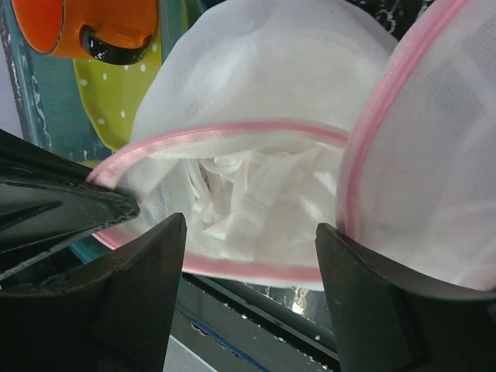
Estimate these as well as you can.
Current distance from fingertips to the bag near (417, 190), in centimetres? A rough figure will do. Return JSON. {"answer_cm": 8}
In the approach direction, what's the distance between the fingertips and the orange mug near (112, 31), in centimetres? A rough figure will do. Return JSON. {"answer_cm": 17}
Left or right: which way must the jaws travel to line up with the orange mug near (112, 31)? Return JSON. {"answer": "left"}
